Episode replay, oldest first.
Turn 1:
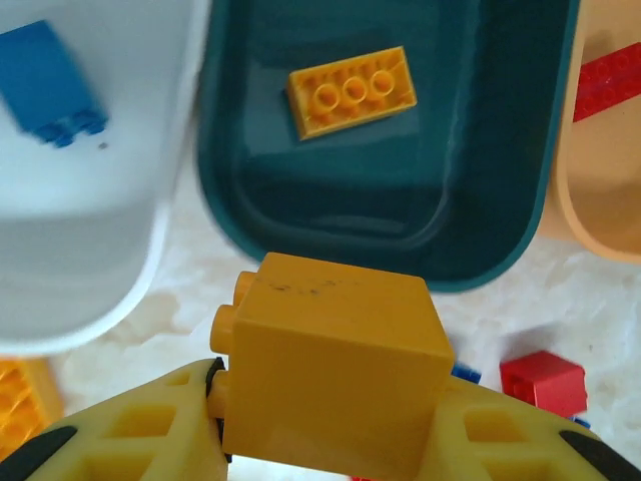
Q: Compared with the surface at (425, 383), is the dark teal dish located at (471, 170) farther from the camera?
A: Yes.
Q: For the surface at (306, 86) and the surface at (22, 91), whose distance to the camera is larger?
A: The surface at (306, 86).
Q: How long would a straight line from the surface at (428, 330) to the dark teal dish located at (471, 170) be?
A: 0.187 m.
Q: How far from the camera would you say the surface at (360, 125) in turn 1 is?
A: 0.232 m.
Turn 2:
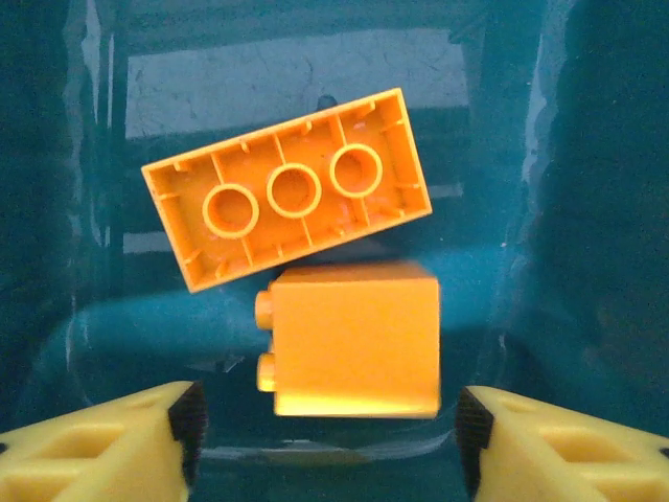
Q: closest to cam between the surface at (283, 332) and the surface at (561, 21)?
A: The surface at (283, 332).
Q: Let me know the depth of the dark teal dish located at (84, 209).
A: 0.113 m.
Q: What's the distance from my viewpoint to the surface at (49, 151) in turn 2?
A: 0.102 m.
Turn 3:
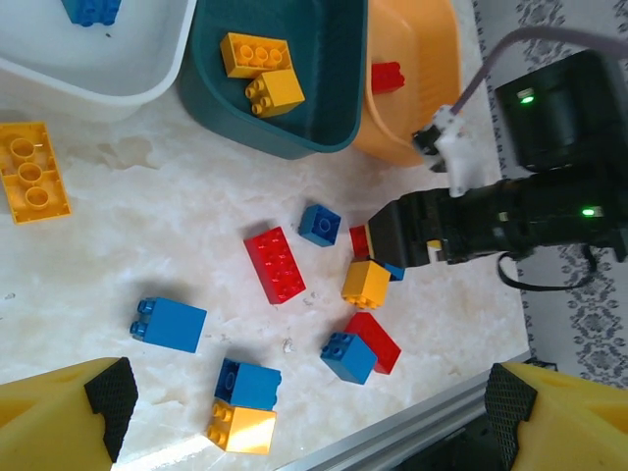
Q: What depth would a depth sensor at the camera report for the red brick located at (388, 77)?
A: 0.467 m.
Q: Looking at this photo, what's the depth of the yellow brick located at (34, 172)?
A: 0.246 m.
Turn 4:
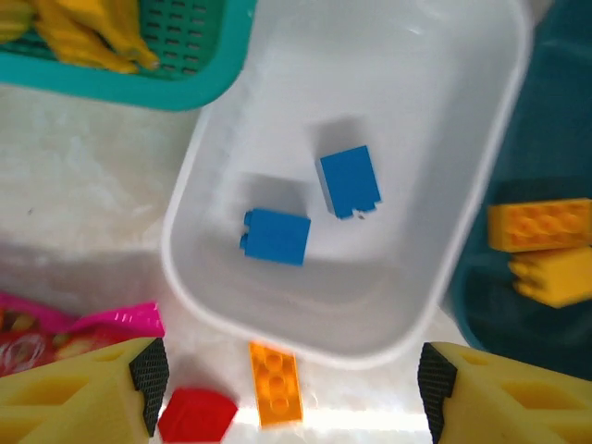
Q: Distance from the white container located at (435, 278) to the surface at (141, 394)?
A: 0.177 m.
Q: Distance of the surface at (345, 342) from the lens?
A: 0.225 m.
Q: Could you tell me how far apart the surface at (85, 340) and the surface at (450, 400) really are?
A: 0.227 m.
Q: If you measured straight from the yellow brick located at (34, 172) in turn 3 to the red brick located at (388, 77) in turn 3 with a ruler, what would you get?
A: 0.384 m.
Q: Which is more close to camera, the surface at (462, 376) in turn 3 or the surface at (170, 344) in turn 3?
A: The surface at (170, 344) in turn 3.
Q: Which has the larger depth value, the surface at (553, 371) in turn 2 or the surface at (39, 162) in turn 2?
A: The surface at (553, 371) in turn 2.
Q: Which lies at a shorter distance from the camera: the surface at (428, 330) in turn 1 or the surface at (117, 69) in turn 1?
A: The surface at (428, 330) in turn 1.
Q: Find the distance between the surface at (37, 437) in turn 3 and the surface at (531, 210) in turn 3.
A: 0.302 m.
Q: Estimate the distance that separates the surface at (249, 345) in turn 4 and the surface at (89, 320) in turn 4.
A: 0.104 m.
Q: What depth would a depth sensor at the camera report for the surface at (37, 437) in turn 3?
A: 0.063 m.
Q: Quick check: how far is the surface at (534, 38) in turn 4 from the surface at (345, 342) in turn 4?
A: 0.218 m.
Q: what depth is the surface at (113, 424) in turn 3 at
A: 0.086 m.
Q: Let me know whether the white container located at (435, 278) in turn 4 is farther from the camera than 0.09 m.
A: Yes.
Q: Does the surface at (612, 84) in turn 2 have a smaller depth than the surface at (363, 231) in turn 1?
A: Yes.
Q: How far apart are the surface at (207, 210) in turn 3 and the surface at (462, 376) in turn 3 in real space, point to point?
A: 0.402 m.
